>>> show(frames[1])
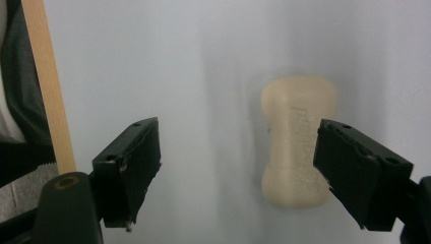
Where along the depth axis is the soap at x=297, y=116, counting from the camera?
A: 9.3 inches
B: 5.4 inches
B
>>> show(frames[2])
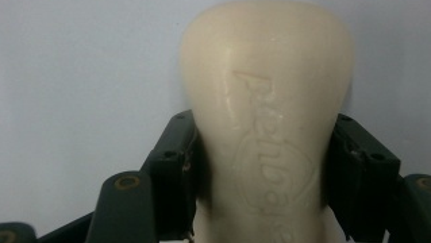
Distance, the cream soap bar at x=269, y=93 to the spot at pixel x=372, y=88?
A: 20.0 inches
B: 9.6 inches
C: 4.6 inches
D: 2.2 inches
D
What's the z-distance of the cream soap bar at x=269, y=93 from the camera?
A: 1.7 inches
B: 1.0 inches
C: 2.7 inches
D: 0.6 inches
C
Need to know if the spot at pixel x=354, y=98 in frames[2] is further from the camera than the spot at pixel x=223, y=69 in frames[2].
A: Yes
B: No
A
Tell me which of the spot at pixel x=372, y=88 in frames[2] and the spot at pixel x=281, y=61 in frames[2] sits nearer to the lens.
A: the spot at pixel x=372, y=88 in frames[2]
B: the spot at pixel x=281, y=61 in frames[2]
B
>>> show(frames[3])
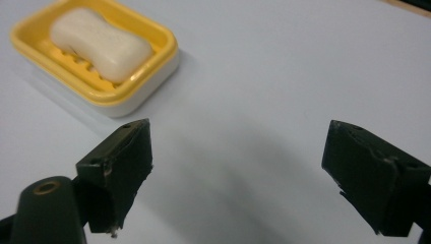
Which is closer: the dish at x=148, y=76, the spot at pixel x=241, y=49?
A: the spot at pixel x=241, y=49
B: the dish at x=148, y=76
B
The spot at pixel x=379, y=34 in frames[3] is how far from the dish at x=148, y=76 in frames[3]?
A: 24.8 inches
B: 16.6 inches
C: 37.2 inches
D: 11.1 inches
D
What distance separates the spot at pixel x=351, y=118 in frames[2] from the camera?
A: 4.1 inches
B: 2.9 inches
A
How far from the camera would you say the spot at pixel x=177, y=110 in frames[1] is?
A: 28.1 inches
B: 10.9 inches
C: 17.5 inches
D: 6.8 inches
D
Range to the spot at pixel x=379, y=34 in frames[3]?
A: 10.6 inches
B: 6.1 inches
A
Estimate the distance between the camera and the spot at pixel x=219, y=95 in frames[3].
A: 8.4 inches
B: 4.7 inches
A
